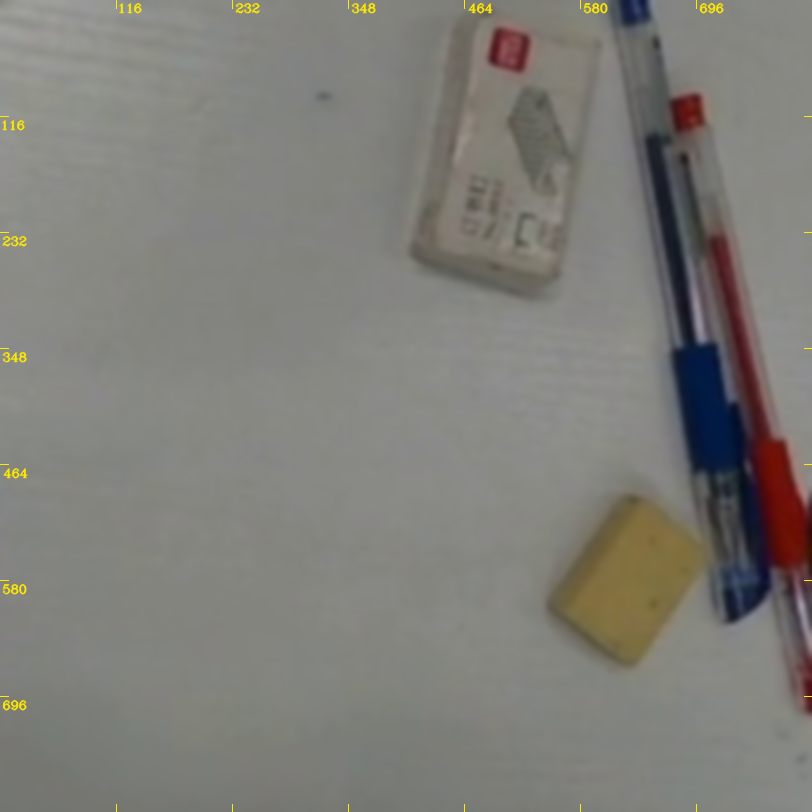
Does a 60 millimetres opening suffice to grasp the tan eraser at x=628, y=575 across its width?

Yes

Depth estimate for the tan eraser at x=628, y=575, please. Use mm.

305 millimetres

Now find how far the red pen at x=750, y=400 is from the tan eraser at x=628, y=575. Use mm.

52 millimetres

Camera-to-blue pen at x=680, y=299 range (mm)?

319 millimetres

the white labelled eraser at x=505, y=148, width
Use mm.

31 millimetres

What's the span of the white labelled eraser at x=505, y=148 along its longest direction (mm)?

55 millimetres

